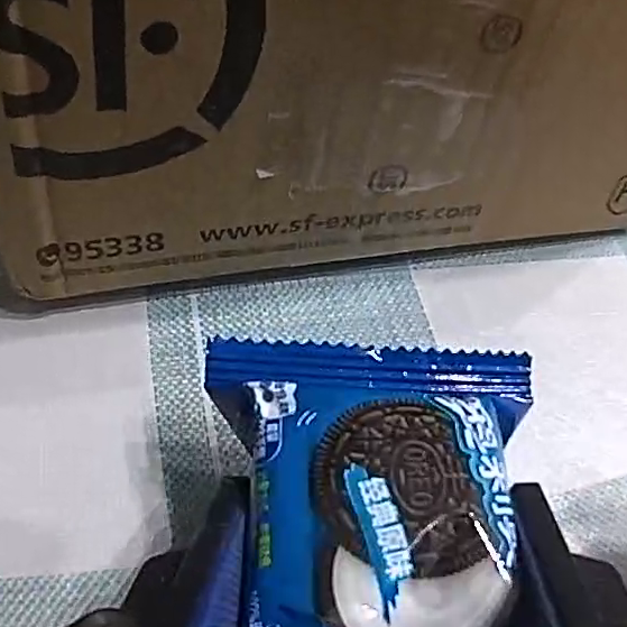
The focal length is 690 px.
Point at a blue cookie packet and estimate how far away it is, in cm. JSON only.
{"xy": [376, 606], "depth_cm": 9.7}
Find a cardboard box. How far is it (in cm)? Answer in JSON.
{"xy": [202, 74], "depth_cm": 12.3}
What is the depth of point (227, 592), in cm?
9.7
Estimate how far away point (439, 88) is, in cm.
14.5
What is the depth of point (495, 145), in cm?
16.6
